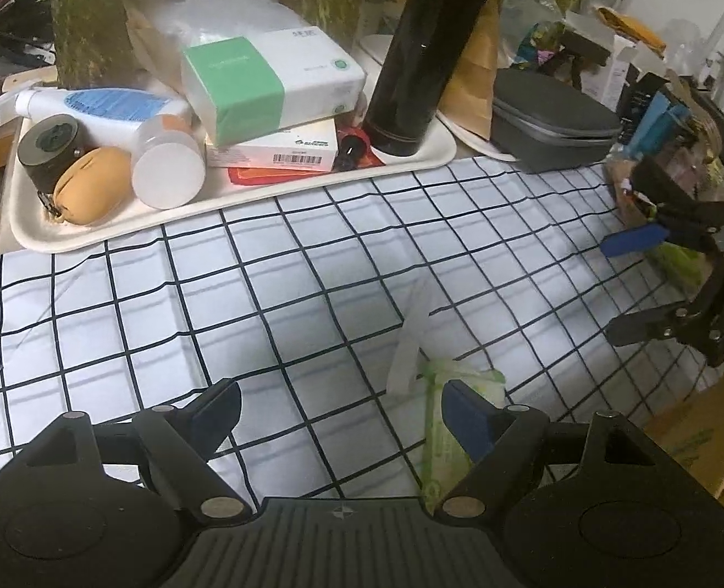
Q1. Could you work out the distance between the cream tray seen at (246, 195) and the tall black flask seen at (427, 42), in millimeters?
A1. 200 mm

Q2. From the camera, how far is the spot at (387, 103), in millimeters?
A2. 354 mm

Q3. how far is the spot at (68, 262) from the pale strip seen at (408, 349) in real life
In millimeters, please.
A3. 252 mm

